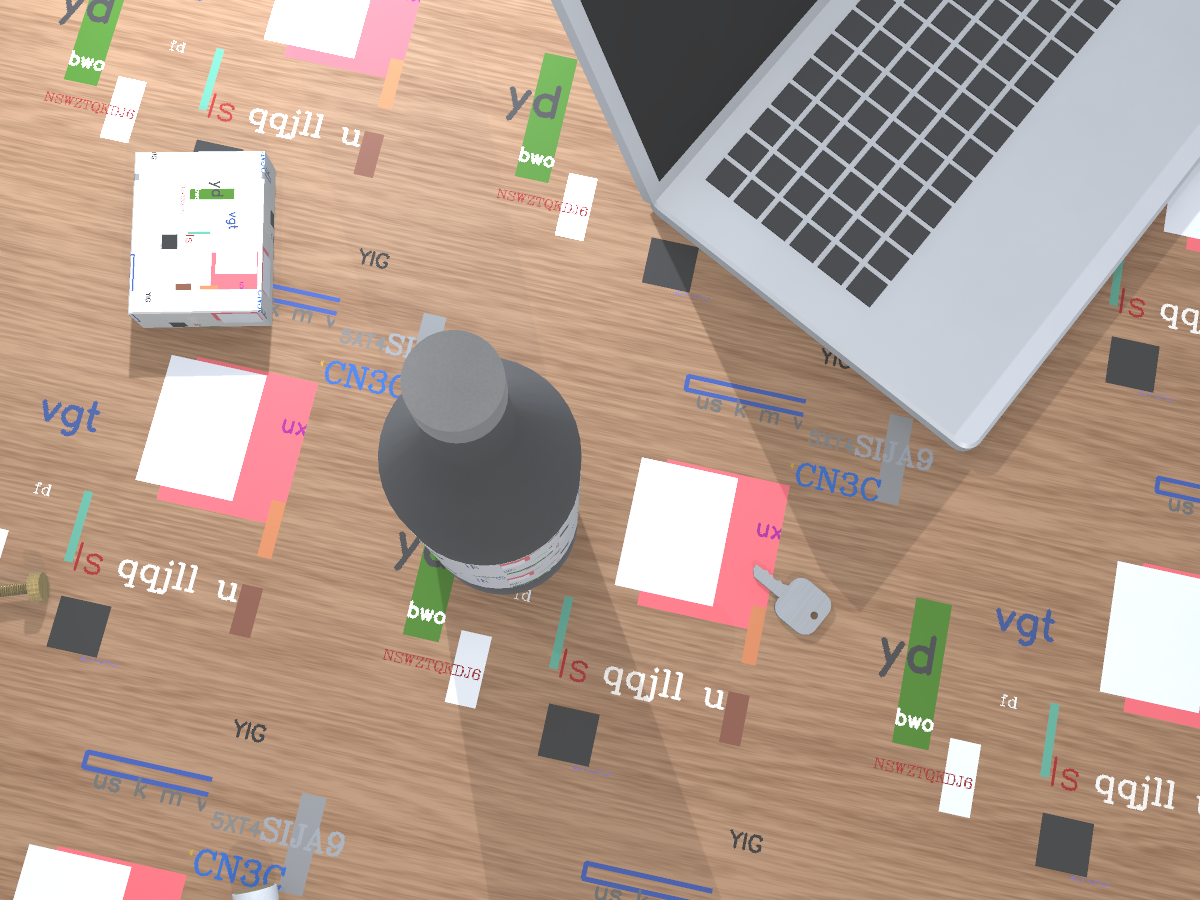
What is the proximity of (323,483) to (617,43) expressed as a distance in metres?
0.264

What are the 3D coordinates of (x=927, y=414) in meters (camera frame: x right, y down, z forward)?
(0.170, -0.018, 0.666)

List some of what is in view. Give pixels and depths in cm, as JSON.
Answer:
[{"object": "box", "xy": [202, 239], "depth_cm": 65.9}]

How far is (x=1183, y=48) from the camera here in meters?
0.708

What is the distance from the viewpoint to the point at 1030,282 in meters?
0.680

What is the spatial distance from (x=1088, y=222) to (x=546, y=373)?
11.89 inches

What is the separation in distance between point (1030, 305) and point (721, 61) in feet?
0.680

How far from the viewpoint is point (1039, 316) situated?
67.7 centimetres

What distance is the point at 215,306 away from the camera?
65.2 cm

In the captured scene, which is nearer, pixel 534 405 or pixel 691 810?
pixel 534 405

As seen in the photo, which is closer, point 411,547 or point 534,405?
point 534,405

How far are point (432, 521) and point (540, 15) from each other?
1.222 ft

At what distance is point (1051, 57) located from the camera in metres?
0.704

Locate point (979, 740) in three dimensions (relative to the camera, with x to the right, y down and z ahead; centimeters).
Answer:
(19.2, 14.7, 64.7)

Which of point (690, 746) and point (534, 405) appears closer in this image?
point (534, 405)

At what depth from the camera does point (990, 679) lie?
0.653 m

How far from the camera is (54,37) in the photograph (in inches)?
27.78

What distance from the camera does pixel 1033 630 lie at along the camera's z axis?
2.158ft
